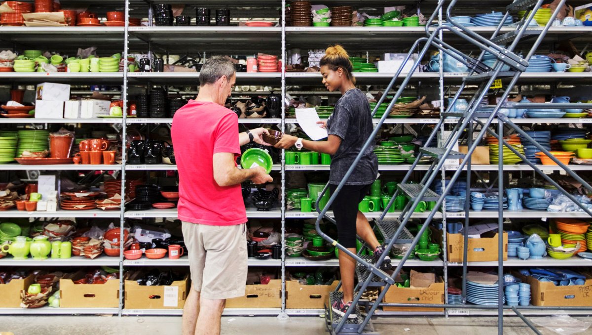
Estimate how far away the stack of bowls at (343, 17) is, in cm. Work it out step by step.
Opposite edges: (330, 16), (353, 16)
Physical size ≈ 22.3 cm
Size in pixels = 353 − 330 = 23 px
Focal length ≈ 420 px
Depth = focal length × physical size / size in pixels = 420 × 22.3 / 23 = 407.2 cm
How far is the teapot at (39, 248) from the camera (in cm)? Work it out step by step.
Opposite edges: (40, 235), (40, 259)
Physical size ≈ 24.1 cm
Size in pixels = 259 − 235 = 24 px
Depth = focal length × physical size / size in pixels = 420 × 24.1 / 24 = 421.8 cm
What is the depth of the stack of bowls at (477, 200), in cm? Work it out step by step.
Opposite edges: (477, 191), (477, 211)
Physical size ≈ 19.4 cm
Size in pixels = 211 − 191 = 20 px
Depth = focal length × physical size / size in pixels = 420 × 19.4 / 20 = 407.4 cm
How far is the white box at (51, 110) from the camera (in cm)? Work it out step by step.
Opposite edges: (34, 109), (63, 110)
Physical size ≈ 29.0 cm
Size in pixels = √((63 − 34)² + (110 − 109)²) = 29 px
Depth = focal length × physical size / size in pixels = 420 × 29.0 / 29 = 420.0 cm
